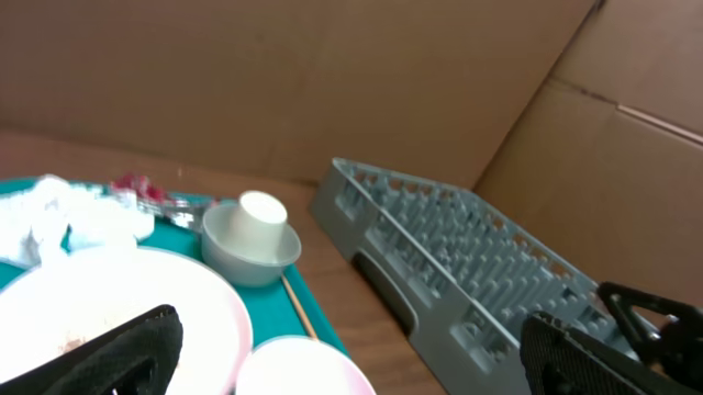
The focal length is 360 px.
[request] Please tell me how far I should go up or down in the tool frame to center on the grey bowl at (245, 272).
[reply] down by 16.8 centimeters
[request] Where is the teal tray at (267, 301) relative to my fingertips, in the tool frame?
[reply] left by 9.7 centimeters, down by 21.2 centimeters, forward by 24.2 centimeters
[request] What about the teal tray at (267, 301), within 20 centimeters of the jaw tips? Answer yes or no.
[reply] no
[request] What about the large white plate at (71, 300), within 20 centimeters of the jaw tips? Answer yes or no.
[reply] no
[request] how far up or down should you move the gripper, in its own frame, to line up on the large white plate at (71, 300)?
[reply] down by 13.1 centimeters
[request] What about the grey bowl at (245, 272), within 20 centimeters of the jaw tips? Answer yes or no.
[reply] no
